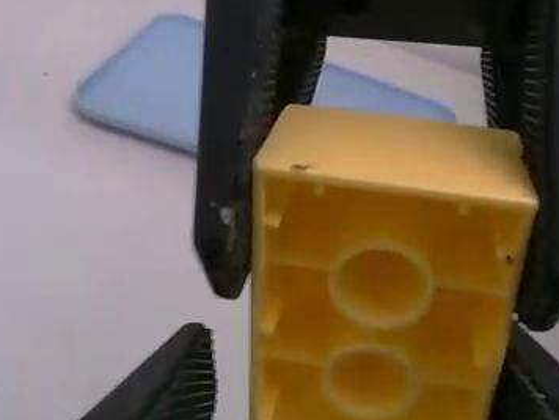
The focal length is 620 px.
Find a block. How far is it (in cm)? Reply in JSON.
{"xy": [394, 221], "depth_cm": 7.0}
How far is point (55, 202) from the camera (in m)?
0.433
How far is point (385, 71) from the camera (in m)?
0.803
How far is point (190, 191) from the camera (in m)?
0.494
